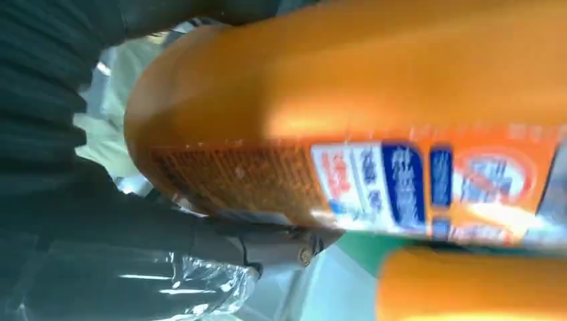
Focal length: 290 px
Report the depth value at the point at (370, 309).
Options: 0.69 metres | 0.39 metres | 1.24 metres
1.24 metres
